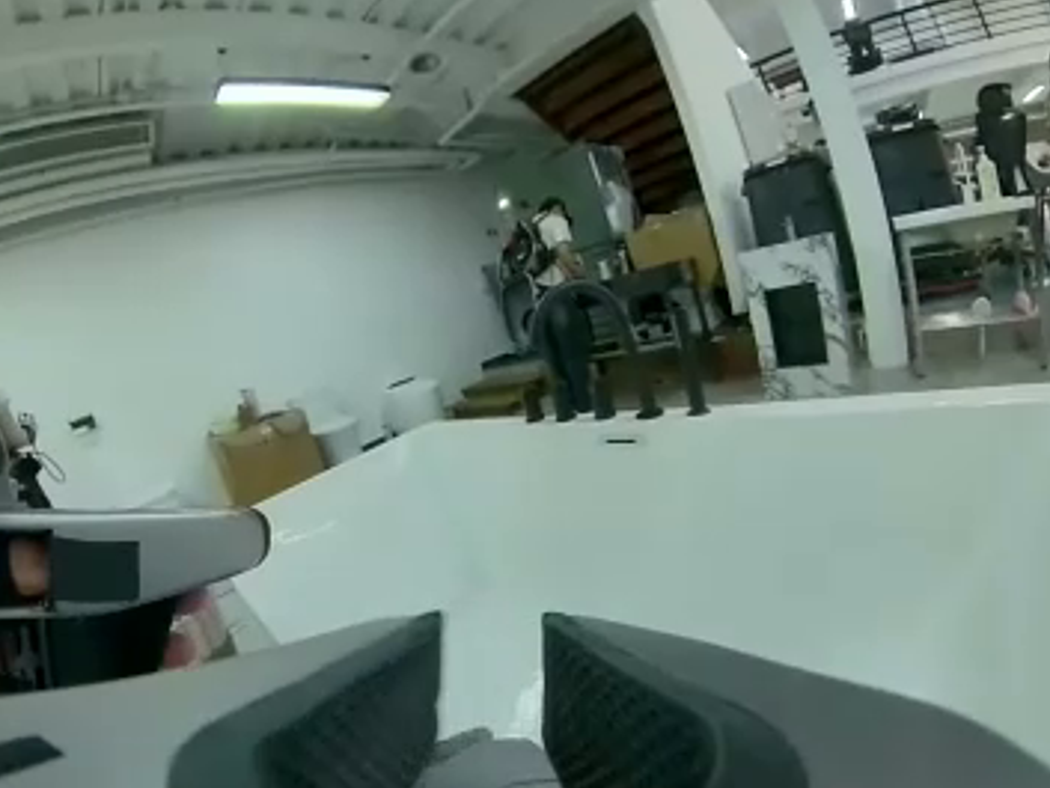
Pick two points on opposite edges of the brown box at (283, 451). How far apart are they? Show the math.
Actual size ~ 63.1 cm
Edges: (222, 472), (318, 440)
Apparent size = sqrt((318 - 222)**2 + (472 - 440)**2) = 101 px
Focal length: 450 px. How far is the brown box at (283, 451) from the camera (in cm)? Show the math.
Depth = focal length * actual size / apparent size = 450 * 63.1 / 101 = 281.1 cm
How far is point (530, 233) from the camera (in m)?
2.828
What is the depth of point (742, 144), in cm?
310.1
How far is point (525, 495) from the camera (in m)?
1.066
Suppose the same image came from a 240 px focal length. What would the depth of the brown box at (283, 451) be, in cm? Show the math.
Depth = focal length * actual size / apparent size = 240 * 63.1 / 101 = 149.9 cm
